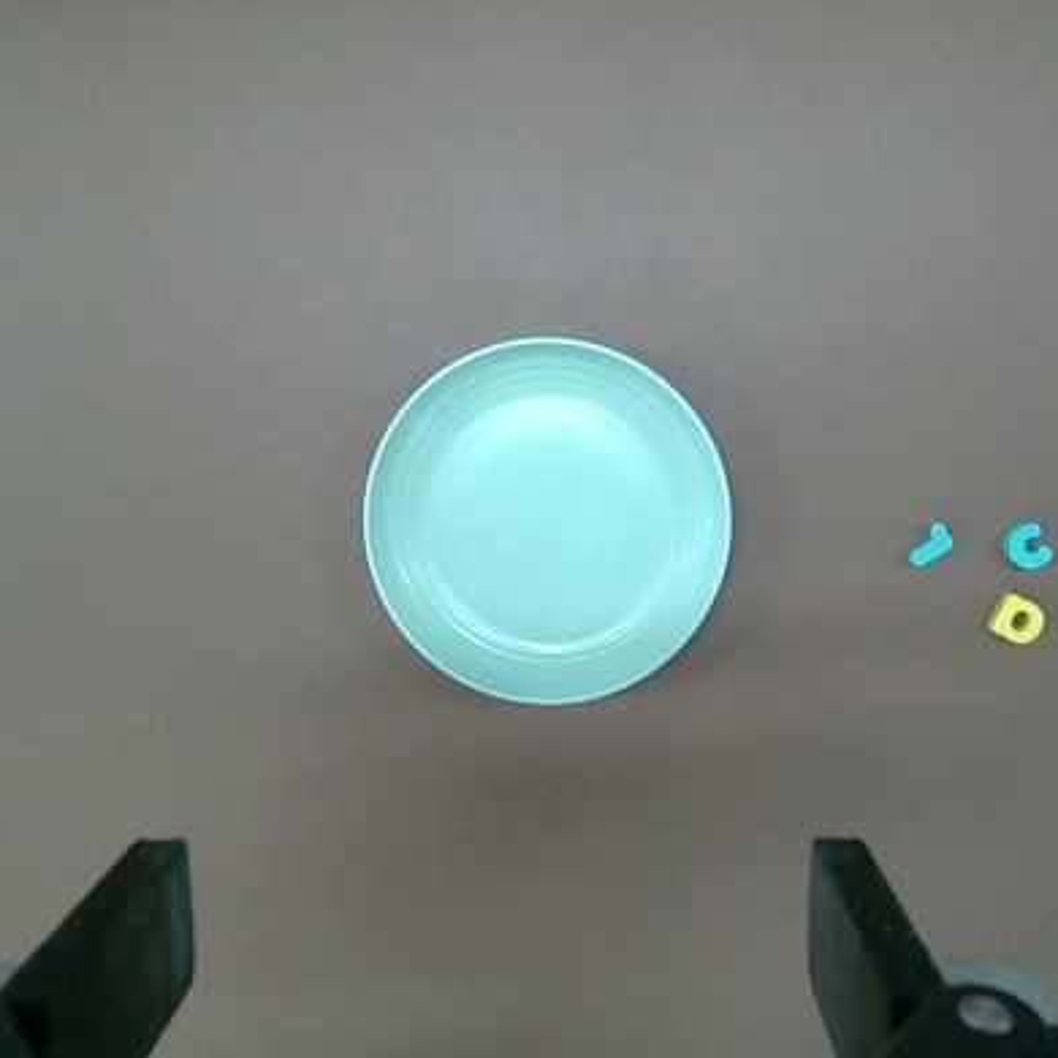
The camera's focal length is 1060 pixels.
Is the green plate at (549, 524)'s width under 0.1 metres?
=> no
